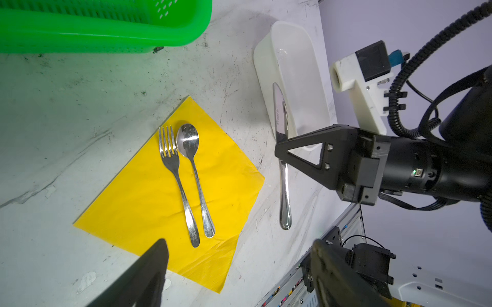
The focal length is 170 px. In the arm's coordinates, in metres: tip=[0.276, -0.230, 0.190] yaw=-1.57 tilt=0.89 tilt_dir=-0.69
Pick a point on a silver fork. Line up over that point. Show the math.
Silver fork: pixel (170, 156)
Where the gripper would land: (158, 212)
Error right in the image ≈ 0.008 m
Error up in the image ≈ 0.070 m
Image right, in the arm's axes = (cos(yaw), sin(yaw)) = (cos(-1.57), sin(-1.57)) = (0.001, -1.000)
Image up, in the arm's axes = (-sin(yaw), cos(yaw)) = (1.000, 0.001)
Move = error right × image right + error up × image up = 0.008 × (0.001, -1.000) + 0.070 × (1.000, 0.001) = (0.070, -0.008) m
Goal = tip + move = (0.276, -0.230) + (0.070, -0.008) = (0.346, -0.238) m
Distance to move = √(0.070² + (-0.008)²) = 0.070 m
Lined up before moving (within 0.02 m)? 0.070 ≥ 0.02, so no
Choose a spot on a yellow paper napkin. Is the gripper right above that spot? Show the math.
Yellow paper napkin: pixel (135, 213)
Where the gripper would land: (158, 212)
Error right in the image ≈ -0.026 m
Error up in the image ≈ 0.002 m
Image right, in the arm's axes = (cos(yaw), sin(yaw)) = (cos(-1.57), sin(-1.57)) = (0.001, -1.000)
Image up, in the arm's axes = (-sin(yaw), cos(yaw)) = (1.000, 0.001)
Move = error right × image right + error up × image up = -0.026 × (0.001, -1.000) + 0.002 × (1.000, 0.001) = (0.002, 0.026) m
Goal = tip + move = (0.276, -0.230) + (0.002, 0.026) = (0.278, -0.204) m
Distance to move = √(0.002² + 0.026²) = 0.026 m
Lined up (within 0.02 m)? 0.026 ≥ 0.02, so no
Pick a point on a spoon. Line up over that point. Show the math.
Spoon: pixel (187, 138)
Where the gripper would land: (158, 212)
Error right in the image ≈ 0.023 m
Error up in the image ≈ 0.093 m
Image right, in the arm's axes = (cos(yaw), sin(yaw)) = (cos(-1.57), sin(-1.57)) = (0.001, -1.000)
Image up, in the arm's axes = (-sin(yaw), cos(yaw)) = (1.000, 0.001)
Move = error right × image right + error up × image up = 0.023 × (0.001, -1.000) + 0.093 × (1.000, 0.001) = (0.093, -0.023) m
Goal = tip + move = (0.276, -0.230) + (0.093, -0.023) = (0.369, -0.253) m
Distance to move = √(0.093² + (-0.023)²) = 0.096 m
Lined up before moving (within 0.02 m)? 0.096 ≥ 0.02, so no
